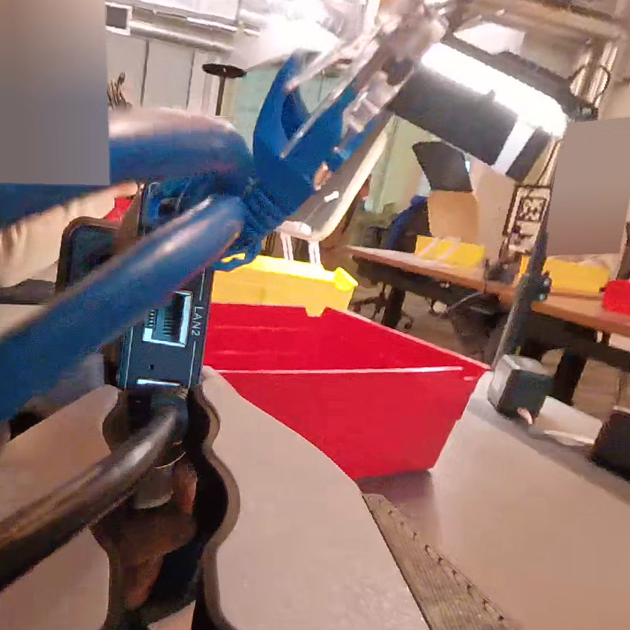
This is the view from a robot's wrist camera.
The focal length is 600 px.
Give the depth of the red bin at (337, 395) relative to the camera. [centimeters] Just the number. 44.7
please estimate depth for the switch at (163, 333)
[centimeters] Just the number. 12.8
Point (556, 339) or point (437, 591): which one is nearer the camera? point (437, 591)
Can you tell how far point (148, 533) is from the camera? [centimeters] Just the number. 18.4
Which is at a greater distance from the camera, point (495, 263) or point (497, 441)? point (495, 263)
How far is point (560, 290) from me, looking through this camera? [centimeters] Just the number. 283.5
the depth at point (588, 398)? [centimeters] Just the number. 378.6
